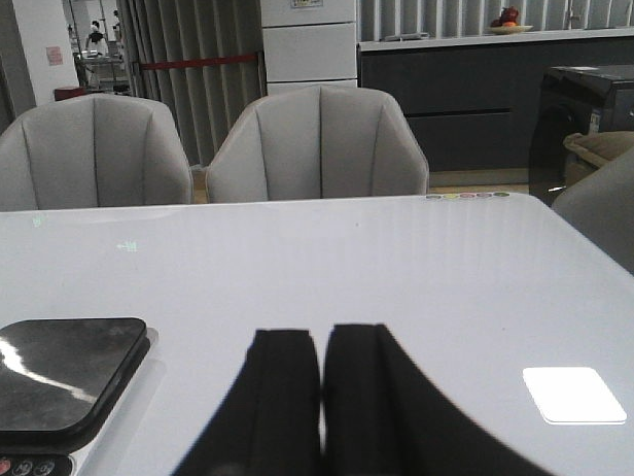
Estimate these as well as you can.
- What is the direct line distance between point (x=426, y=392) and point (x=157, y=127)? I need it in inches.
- Straight line: 45.8 in.
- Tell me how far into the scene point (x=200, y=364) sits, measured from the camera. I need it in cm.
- Its depth is about 46.2 cm.
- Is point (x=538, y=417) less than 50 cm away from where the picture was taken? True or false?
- true
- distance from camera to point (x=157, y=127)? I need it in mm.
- Roughly 1155 mm from the viewpoint.
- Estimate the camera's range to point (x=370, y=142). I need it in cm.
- It's 115.0 cm away.
